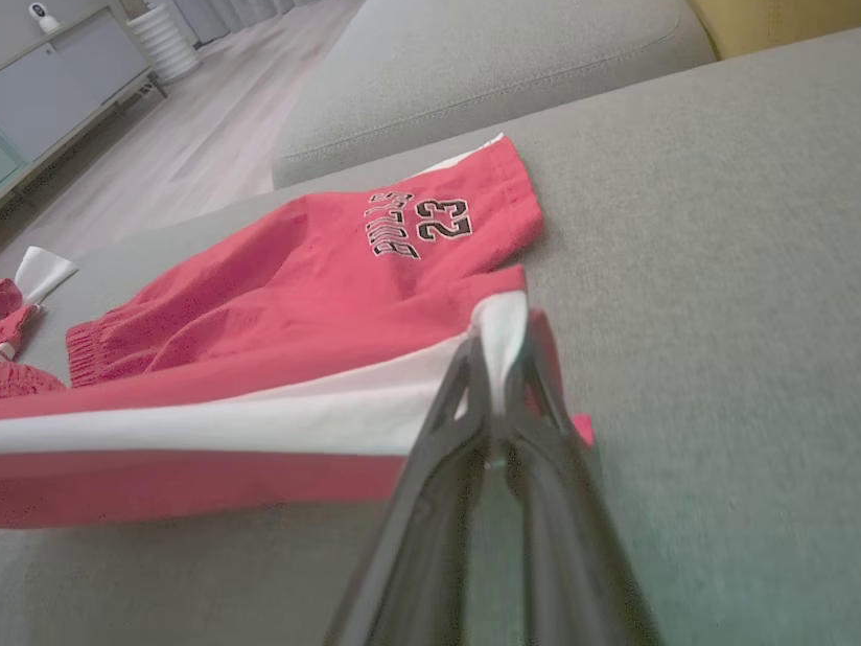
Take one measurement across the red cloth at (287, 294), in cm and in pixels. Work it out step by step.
Actual size ≈ 26.7 cm
Edge pixels: (69, 358), (541, 220)
Size in pixels = sqrt((541 - 69)^2 + (358 - 220)^2) = 492 px
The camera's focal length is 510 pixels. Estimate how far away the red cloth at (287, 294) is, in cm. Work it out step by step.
Distance from the camera = focal length * actual size / size in pixels = 510 * 26.7 / 492 = 27.7 cm
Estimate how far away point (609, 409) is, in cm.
20.0
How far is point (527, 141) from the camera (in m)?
0.367
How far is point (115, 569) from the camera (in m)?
0.232
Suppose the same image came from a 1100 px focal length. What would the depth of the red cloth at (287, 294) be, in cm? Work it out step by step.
Distance from the camera = focal length * actual size / size in pixels = 1100 * 26.7 / 492 = 59.7 cm
